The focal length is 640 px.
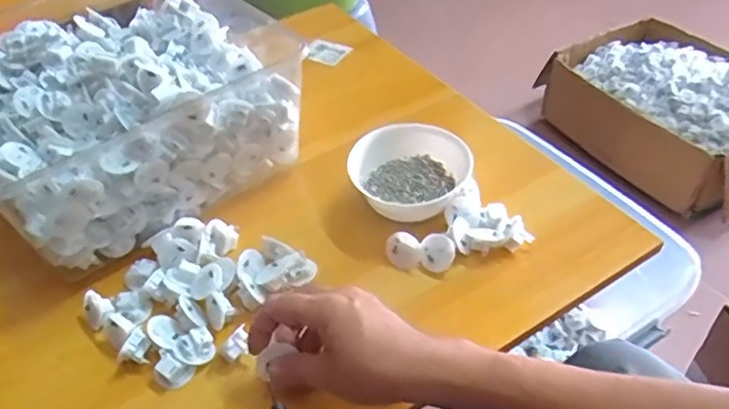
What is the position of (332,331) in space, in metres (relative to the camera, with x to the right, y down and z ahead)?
(-0.022, 0.088, 0.440)

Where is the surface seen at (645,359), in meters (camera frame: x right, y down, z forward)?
(0.235, 0.129, 0.531)

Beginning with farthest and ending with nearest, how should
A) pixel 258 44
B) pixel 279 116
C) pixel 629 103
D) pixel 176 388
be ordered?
pixel 629 103
pixel 258 44
pixel 279 116
pixel 176 388

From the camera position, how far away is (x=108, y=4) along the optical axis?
737 millimetres

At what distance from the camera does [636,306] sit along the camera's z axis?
1.006 meters

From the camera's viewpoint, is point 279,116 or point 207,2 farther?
point 207,2

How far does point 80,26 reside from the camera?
667 millimetres

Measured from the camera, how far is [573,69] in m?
1.343

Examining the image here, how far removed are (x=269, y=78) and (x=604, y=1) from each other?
1.659 metres

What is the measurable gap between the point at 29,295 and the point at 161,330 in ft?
0.460

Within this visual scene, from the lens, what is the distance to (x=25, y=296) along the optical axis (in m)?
0.557

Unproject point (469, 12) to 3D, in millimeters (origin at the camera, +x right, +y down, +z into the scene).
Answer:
(332, -608, 2013)

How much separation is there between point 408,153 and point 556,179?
0.508ft

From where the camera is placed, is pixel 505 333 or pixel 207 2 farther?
pixel 207 2

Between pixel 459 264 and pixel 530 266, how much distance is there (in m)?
0.063

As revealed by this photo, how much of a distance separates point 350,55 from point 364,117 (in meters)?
0.124

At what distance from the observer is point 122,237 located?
56.5 centimetres

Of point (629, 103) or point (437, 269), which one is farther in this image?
point (629, 103)

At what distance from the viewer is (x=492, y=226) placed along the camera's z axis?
1.946ft

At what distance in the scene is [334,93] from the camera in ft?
2.509

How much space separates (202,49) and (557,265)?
0.408 meters

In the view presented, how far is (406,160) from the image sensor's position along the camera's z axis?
0.648m

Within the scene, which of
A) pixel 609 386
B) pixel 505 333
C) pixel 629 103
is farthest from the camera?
pixel 629 103
